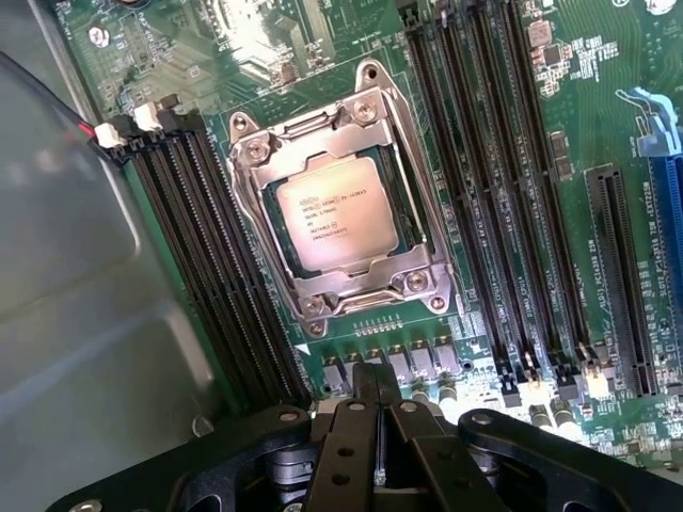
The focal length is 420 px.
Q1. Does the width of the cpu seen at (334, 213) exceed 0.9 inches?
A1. yep

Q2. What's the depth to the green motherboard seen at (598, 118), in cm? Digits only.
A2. 14.5

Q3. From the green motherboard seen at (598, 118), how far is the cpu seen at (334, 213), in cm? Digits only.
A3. 10.0

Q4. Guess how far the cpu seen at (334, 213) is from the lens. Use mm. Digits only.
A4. 168

